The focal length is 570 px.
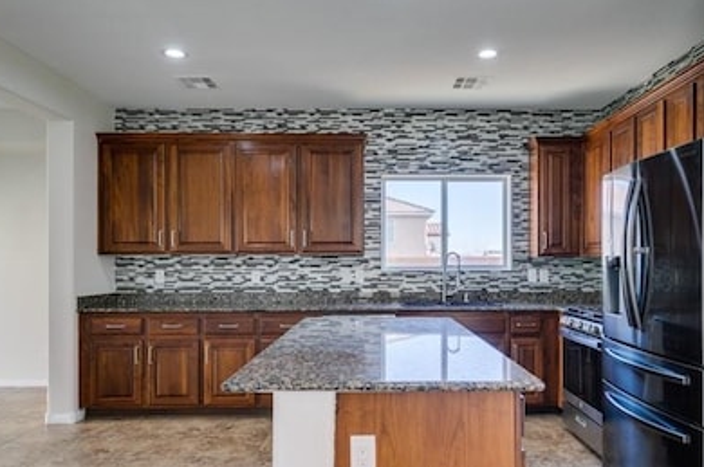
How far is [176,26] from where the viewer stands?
3.46m

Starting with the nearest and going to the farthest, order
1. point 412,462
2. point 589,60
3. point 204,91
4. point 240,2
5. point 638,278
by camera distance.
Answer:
point 412,462, point 638,278, point 240,2, point 589,60, point 204,91

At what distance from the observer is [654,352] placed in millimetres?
2432

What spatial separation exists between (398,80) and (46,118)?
8.96 feet

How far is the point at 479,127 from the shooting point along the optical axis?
5.27 metres

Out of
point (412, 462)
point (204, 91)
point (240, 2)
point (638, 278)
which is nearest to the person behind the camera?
point (412, 462)

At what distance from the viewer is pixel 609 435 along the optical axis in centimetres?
292

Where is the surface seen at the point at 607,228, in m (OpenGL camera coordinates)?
(1.39, 0.03, -3.03)

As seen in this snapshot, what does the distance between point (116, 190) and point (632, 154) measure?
4.19 m

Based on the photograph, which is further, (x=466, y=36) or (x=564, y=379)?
(x=564, y=379)

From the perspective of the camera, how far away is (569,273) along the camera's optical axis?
5.23m

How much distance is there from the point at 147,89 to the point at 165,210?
1013 millimetres

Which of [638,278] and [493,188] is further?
[493,188]

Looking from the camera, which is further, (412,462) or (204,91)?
(204,91)

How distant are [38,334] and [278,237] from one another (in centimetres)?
288

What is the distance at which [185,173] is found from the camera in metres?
5.07

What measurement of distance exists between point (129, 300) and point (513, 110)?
3822mm

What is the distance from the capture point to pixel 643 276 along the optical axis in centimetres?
253

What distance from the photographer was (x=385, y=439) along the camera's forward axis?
179cm

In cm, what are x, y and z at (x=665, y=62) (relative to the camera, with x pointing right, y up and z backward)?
(217, 118, -389)

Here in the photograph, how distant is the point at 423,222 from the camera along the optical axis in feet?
17.4

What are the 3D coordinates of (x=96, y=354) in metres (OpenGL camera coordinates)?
(-2.07, -0.99, -4.70)

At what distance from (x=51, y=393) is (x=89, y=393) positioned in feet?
0.89
